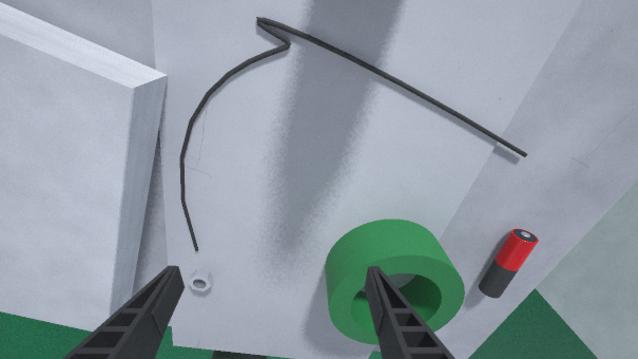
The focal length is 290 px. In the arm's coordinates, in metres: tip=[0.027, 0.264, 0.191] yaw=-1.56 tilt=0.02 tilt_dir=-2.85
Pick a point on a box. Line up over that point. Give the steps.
Box: at (54, 167)
Where the gripper would land: (286, 154)
Error right in the image ~ -0.137 m
Error up in the image ~ 0.009 m, after correcting for the viewing angle (in raw pixels, the point is below the landing spot)
Image right, in the arm's axes = (cos(yaw), sin(yaw)) = (cos(-1.56), sin(-1.56)) = (0.011, -1.000)
Image up, in the arm's axes = (-sin(yaw), cos(yaw)) = (1.000, 0.011)
Move = error right * image right + error up * image up = -0.137 * (0.011, -1.000) + 0.009 * (1.000, 0.011) = (0.007, 0.137) m
New position = tip + move = (0.027, 0.264) + (0.007, 0.137) = (0.034, 0.401) m
Distance to move = sqrt(0.007**2 + 0.137**2) = 0.137 m
Lined up already (within 0.02 m)? 0.137 >= 0.02, so no
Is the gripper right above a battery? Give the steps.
Battery: at (507, 262)
Where the gripper would land: (286, 154)
Error right in the image ~ 0.198 m
Error up in the image ~ -0.094 m
Image right, in the arm's axes = (cos(yaw), sin(yaw)) = (cos(-1.56), sin(-1.56)) = (0.011, -1.000)
Image up, in the arm's axes = (-sin(yaw), cos(yaw)) = (1.000, 0.011)
Move = error right * image right + error up * image up = 0.198 * (0.011, -1.000) + (-0.094) * (1.000, 0.011) = (-0.092, -0.199) m
New position = tip + move = (0.027, 0.264) + (-0.092, -0.199) = (-0.065, 0.065) m
Distance to move = sqrt((-0.092)**2 + (-0.199)**2) = 0.219 m
Lined up (within 0.02 m)? 0.219 >= 0.02, so no
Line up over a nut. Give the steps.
Nut: at (199, 283)
Where the gripper would land: (286, 154)
Error right in the image ~ -0.089 m
Error up in the image ~ -0.132 m
Image right, in the arm's axes = (cos(yaw), sin(yaw)) = (cos(-1.56), sin(-1.56)) = (0.011, -1.000)
Image up, in the arm's axes = (-sin(yaw), cos(yaw)) = (1.000, 0.011)
Move = error right * image right + error up * image up = -0.089 * (0.011, -1.000) + (-0.132) * (1.000, 0.011) = (-0.133, 0.088) m
New position = tip + move = (0.027, 0.264) + (-0.133, 0.088) = (-0.106, 0.352) m
Distance to move = sqrt((-0.133)**2 + 0.088**2) = 0.159 m
Lined up already (within 0.02 m)? 0.159 >= 0.02, so no
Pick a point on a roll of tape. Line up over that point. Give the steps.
Roll of tape: at (392, 256)
Where the gripper would land: (286, 154)
Error right in the image ~ 0.078 m
Error up in the image ~ -0.059 m
Image right, in the arm's axes = (cos(yaw), sin(yaw)) = (cos(-1.56), sin(-1.56)) = (0.011, -1.000)
Image up, in the arm's axes = (-sin(yaw), cos(yaw)) = (1.000, 0.011)
Move = error right * image right + error up * image up = 0.078 * (0.011, -1.000) + (-0.059) * (1.000, 0.011) = (-0.058, -0.079) m
New position = tip + move = (0.027, 0.264) + (-0.058, -0.079) = (-0.031, 0.185) m
Distance to move = sqrt((-0.058)**2 + (-0.079)**2) = 0.098 m
Lined up already (within 0.02 m)? 0.098 >= 0.02, so no
